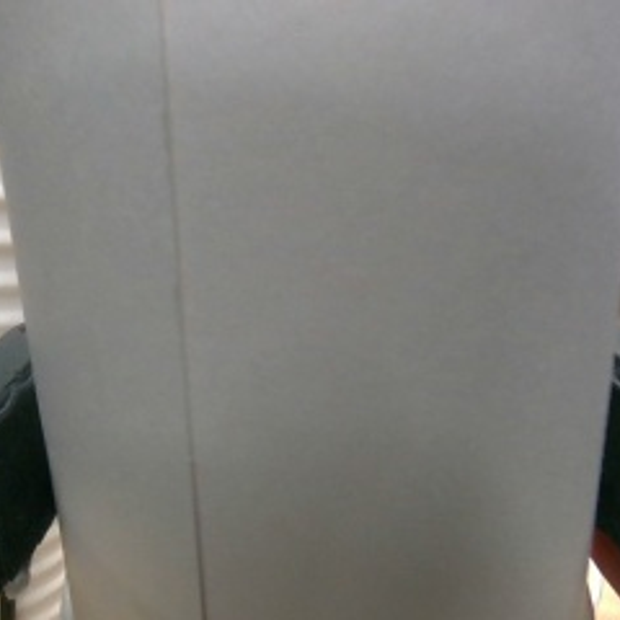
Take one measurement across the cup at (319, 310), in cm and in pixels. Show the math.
Physical size ≈ 6.1 cm
Edges: (24, 310), (618, 310)
Size in the image = 618 - 24 = 594 px
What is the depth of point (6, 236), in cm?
19.0
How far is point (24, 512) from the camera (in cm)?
6.9
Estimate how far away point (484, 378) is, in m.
0.052
